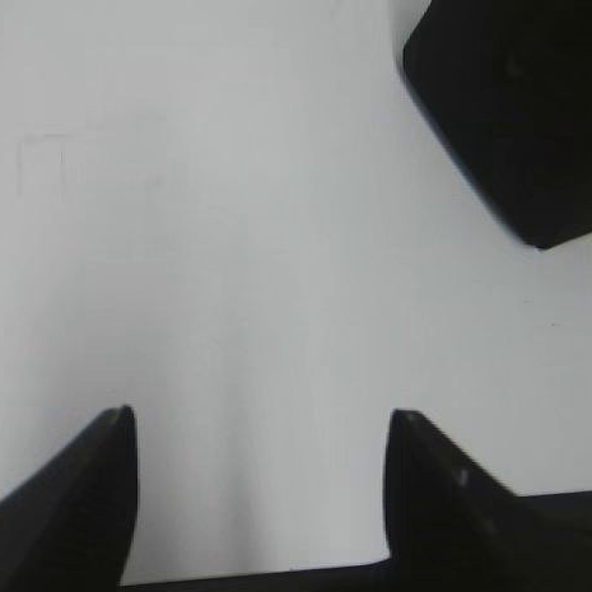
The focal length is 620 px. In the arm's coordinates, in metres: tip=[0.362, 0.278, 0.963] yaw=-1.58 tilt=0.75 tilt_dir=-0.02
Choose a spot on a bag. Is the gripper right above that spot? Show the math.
Bag: pixel (553, 113)
Going straight down, the gripper lands at: (250, 509)
Offset right in the picture ≈ 0.131 m
Offset up in the picture ≈ 0.165 m
Picture right, in the arm's axes = (cos(yaw), sin(yaw)) = (cos(-1.58), sin(-1.58)) = (-0.009, -1.000)
Picture up, in the arm's axes = (-sin(yaw), cos(yaw)) = (1.000, -0.009)
Move = offset right × picture right + offset up × picture up = 0.131 × (-0.009, -1.000) + 0.165 × (1.000, -0.009) = (0.164, -0.132) m
Target = tip + move = (0.362, 0.278) + (0.164, -0.132) = (0.526, 0.146) m
Distance to move = √(0.164² + (-0.132)²) = 0.211 m
Lined up (within 0.02 m)? 0.211 ≥ 0.02, so no
